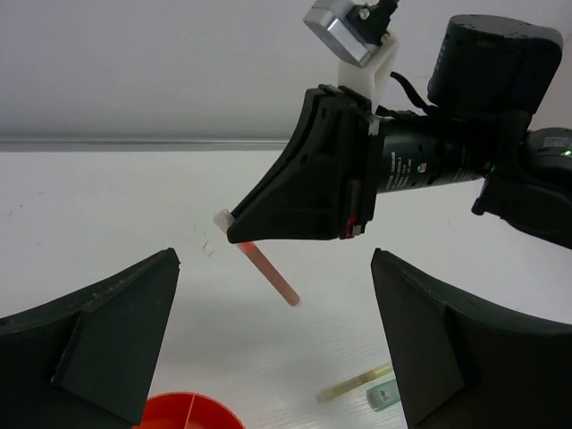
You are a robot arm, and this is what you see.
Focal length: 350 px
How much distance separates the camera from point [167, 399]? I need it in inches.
12.4 inches
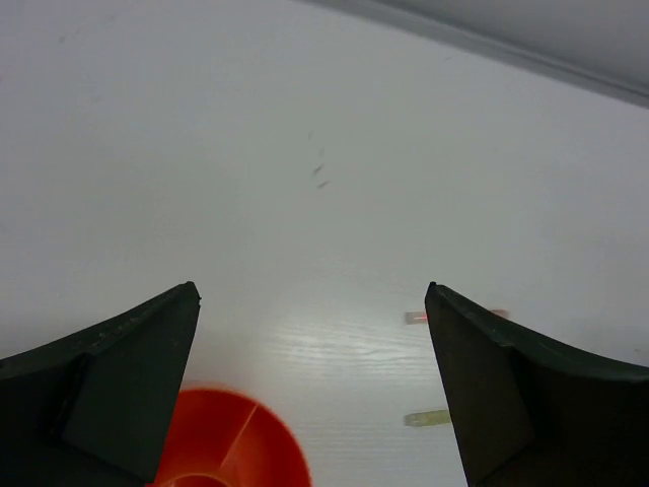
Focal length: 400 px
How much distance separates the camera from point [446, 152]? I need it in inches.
18.8 inches
